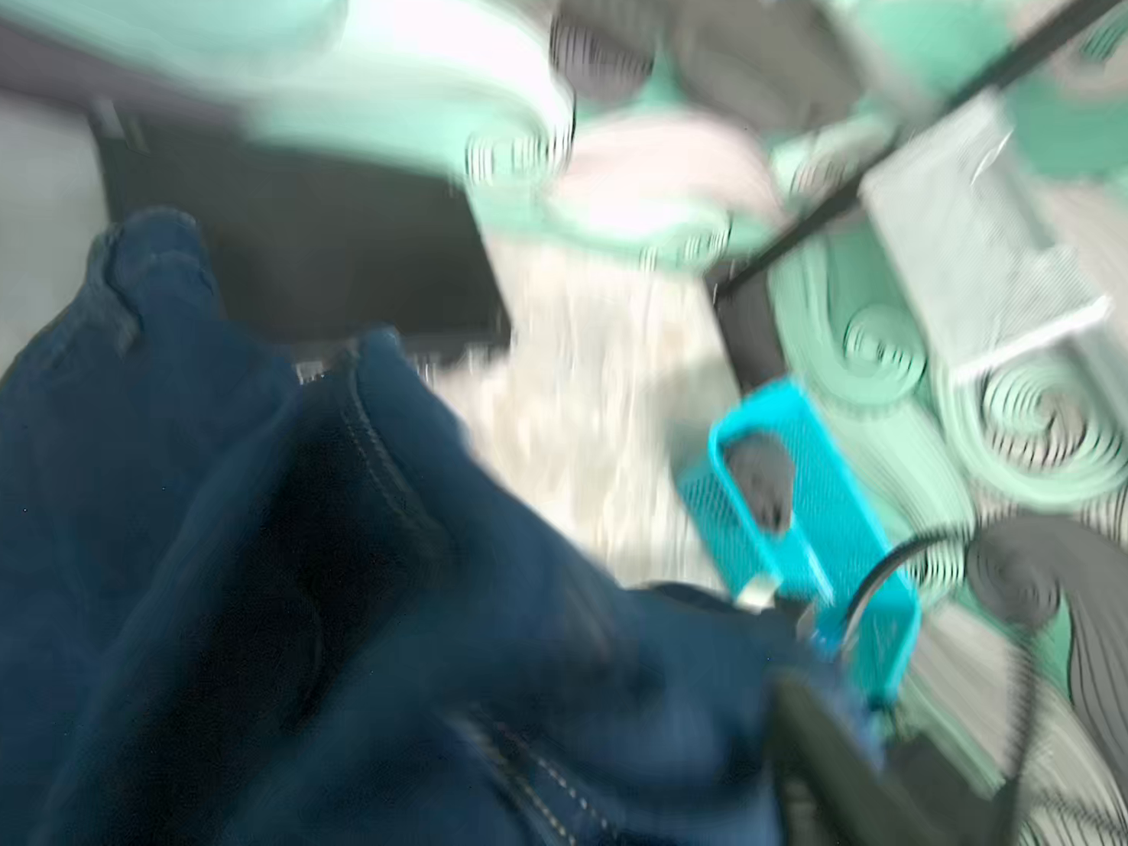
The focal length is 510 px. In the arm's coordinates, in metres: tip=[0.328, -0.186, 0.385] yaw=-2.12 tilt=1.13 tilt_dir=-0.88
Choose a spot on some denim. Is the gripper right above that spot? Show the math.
Denim: pixel (367, 662)
Where the gripper would land: (302, 721)
Gap right in the image: about -0.042 m (measured in the arm's xy plane; from this camera angle, the point appears right of the landing spot)
Gap up in the image: about 0.001 m
Image right, in the arm's axes = (cos(yaw), sin(yaw)) = (cos(-2.12), sin(-2.12)) = (-0.522, -0.853)
Image up, in the arm's axes = (-sin(yaw), cos(yaw)) = (0.853, -0.522)
Move = gap right * image right + gap up * image up = -0.042 * (-0.522, -0.853) + 0.001 * (0.853, -0.522) = (0.023, 0.035) m
New position = tip + move = (0.328, -0.186) + (0.023, 0.035) = (0.351, -0.151) m
Length of the move = sqrt(0.023^2 + 0.035^2) = 0.042 m
Lined up (within 0.02 m)? 0.042 >= 0.02, so no
